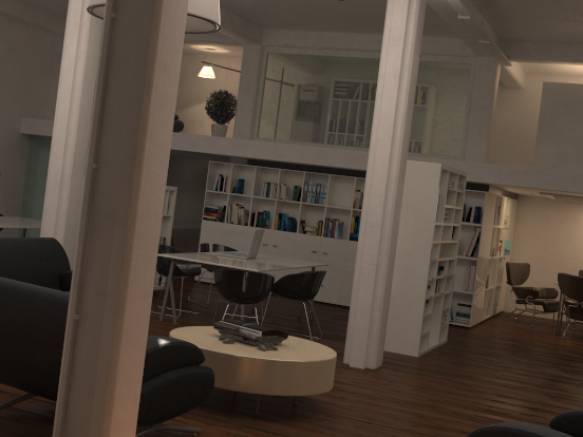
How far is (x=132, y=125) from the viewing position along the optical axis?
5.71m

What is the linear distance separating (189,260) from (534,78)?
11.2 metres

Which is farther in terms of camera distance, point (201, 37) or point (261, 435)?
point (201, 37)

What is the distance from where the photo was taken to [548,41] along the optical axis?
1718cm

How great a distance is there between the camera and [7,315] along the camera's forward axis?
685 cm

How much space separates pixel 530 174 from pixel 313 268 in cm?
415

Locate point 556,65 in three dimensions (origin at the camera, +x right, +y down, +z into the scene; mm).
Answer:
(5467, -3170, 19715)

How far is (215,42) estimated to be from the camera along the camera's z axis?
19588 millimetres

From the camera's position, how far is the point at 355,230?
18.0m

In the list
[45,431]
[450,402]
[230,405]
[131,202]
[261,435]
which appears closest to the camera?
[131,202]

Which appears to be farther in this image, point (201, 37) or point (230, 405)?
point (201, 37)

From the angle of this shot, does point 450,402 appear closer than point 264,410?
No

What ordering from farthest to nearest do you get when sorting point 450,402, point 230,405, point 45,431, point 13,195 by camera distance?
point 13,195, point 450,402, point 230,405, point 45,431

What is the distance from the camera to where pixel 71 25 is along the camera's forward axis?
43.5 ft

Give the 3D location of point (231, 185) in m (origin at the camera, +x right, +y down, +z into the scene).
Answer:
(-1.21, -0.68, 18.93)

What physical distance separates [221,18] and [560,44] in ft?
20.3

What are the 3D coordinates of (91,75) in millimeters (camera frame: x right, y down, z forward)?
(-2928, -2094, 13489)

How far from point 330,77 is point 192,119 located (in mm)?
6214

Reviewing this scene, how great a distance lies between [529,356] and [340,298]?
430 cm

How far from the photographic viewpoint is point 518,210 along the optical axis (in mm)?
21256

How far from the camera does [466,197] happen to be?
1756 cm

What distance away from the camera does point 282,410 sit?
8921mm

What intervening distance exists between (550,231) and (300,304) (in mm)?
6618
